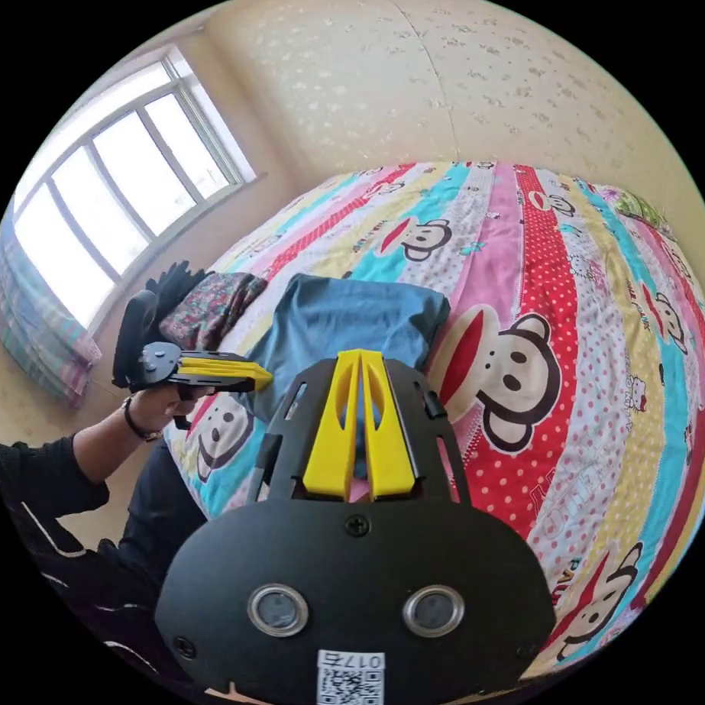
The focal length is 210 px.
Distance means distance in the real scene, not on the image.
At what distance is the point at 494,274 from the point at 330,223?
1.887 feet

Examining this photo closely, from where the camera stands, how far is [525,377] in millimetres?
212

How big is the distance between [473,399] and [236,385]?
292 millimetres

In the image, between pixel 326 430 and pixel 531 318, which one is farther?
pixel 531 318

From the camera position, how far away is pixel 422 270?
38.0 centimetres

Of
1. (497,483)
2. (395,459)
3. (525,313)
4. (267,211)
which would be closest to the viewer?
(395,459)

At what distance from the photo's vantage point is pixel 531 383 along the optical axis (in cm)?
20.5

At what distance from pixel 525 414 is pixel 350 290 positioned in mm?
309

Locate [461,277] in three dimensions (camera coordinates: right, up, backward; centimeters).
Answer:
(19.6, 13.6, -34.3)

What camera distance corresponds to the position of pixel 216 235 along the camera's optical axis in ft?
3.735

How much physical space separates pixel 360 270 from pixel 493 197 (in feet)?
1.857

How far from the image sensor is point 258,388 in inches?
11.44

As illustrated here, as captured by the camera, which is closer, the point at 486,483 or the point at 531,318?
the point at 486,483

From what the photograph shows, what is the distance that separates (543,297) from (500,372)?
174 millimetres

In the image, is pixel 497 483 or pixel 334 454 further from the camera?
pixel 497 483

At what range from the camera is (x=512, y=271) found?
311mm

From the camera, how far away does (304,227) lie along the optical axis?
0.748 metres

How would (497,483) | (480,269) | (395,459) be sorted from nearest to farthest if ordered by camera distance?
(395,459) → (497,483) → (480,269)

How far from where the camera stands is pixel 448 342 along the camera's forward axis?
28.4 centimetres

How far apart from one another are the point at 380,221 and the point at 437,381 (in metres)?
0.498

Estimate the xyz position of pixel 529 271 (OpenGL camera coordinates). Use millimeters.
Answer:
(326, 153, -297)

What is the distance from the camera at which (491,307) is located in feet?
0.946

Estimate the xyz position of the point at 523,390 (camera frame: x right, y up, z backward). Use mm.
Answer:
(205, -44, -204)
